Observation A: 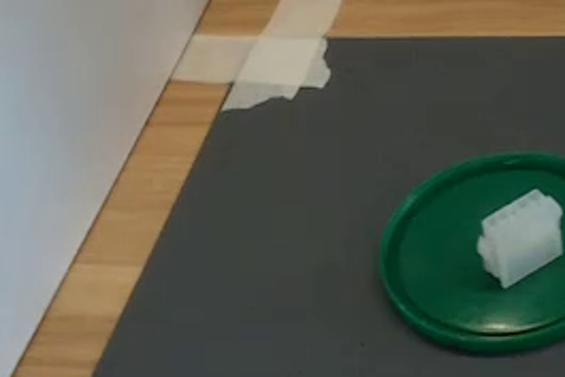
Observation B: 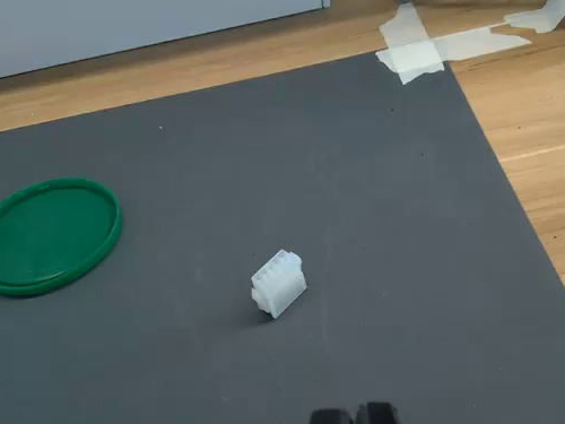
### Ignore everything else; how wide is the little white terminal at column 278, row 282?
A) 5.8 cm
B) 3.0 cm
B

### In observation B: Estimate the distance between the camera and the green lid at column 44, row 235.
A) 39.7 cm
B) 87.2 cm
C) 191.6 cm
A

